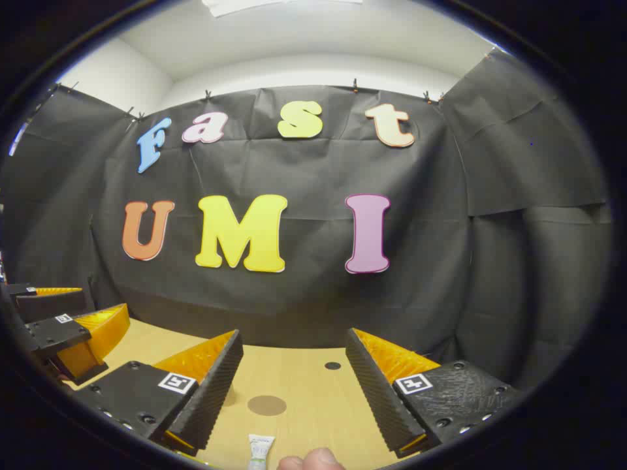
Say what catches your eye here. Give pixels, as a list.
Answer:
- coaster (266, 405)
- toothpaste tube (259, 452)

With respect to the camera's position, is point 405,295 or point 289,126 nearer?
point 405,295

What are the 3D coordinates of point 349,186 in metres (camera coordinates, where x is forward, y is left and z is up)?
(0.770, -0.139, 0.209)

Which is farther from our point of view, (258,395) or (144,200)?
(144,200)

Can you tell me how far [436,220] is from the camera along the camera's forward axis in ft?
2.413

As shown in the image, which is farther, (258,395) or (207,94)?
(207,94)

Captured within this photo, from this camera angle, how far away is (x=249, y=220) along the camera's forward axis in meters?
0.745

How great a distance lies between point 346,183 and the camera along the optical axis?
77.4 cm

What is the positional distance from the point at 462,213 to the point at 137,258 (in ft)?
4.685

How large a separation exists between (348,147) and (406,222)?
0.421 metres

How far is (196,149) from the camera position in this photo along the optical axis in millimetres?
774

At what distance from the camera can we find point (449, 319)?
68.2 centimetres

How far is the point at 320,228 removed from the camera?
2.428 feet

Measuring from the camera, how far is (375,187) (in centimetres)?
76.2

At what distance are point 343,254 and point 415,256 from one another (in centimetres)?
28.0

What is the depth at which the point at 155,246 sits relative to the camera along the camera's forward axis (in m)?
0.691

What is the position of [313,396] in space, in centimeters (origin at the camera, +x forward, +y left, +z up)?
(39.9, -1.1, -48.6)

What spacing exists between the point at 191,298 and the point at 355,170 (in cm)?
86.2
